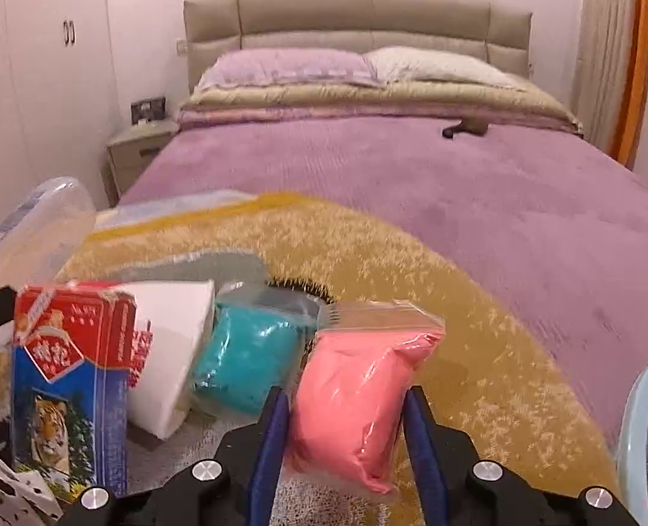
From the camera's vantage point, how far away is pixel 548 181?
0.88 meters

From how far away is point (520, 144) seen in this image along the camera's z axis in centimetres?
115.2

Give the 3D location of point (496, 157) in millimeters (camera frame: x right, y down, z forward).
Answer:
(497, -324, 1017)

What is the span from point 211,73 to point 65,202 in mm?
1481

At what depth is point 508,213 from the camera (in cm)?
71.1

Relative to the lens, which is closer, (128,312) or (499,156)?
(128,312)

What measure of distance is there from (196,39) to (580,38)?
7.490 ft

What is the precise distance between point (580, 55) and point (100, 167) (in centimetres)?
293.6

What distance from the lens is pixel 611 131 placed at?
162.6 cm

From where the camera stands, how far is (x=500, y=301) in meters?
0.49

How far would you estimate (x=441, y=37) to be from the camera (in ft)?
5.68

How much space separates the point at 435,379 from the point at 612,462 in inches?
3.86

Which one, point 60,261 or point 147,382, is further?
point 60,261

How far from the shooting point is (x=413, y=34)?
5.635ft

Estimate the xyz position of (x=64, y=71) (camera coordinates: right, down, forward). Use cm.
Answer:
(-122.8, -94.6, 132.8)

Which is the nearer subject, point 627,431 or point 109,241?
point 627,431

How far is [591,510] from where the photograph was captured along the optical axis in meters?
0.05
